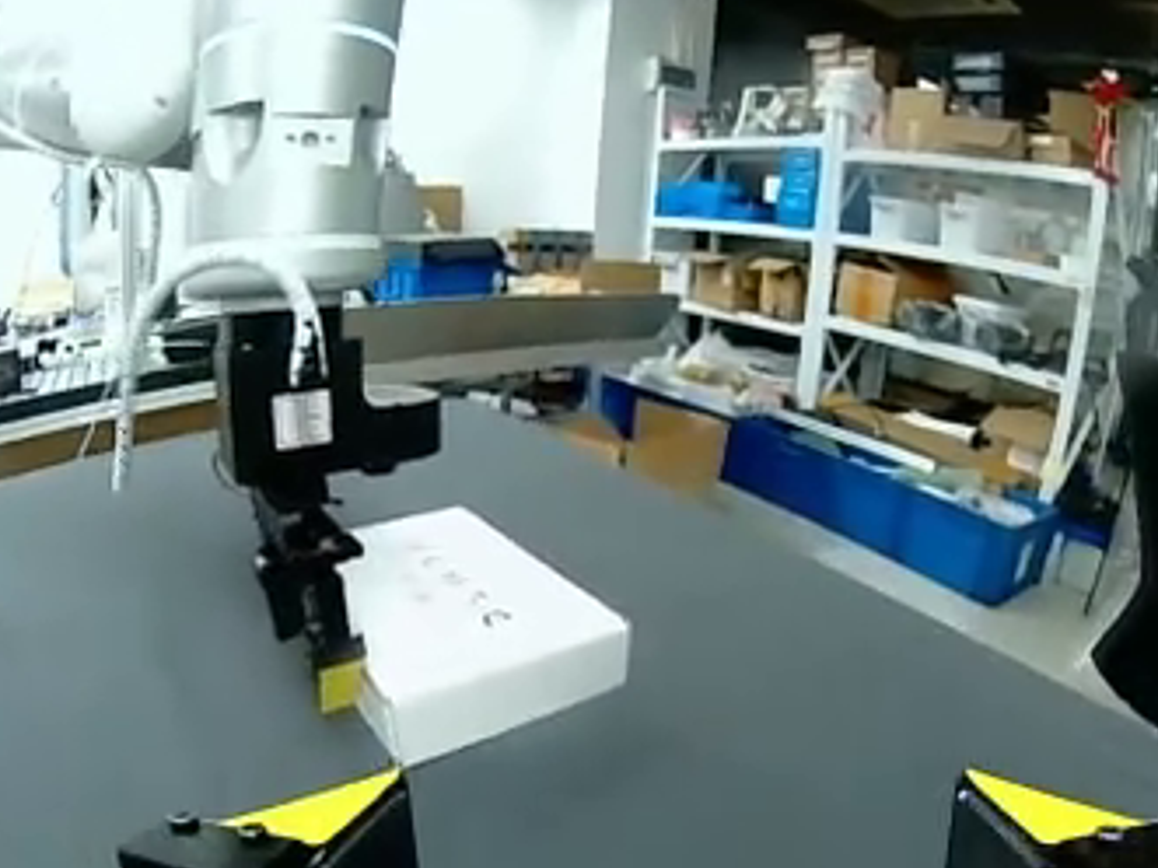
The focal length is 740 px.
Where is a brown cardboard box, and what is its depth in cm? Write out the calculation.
Pixel: (676, 446)
Edges: (635, 436), (722, 461)
Size in the image = √((722 - 635)² + (461 - 436)²) = 91 px
Physical size ≈ 29.3 cm
Depth = focal length · physical size / size in the image = 740 · 29.3 / 91 = 238.3 cm
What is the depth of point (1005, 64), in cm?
206.5
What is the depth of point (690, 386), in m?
3.158
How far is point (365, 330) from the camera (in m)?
1.807
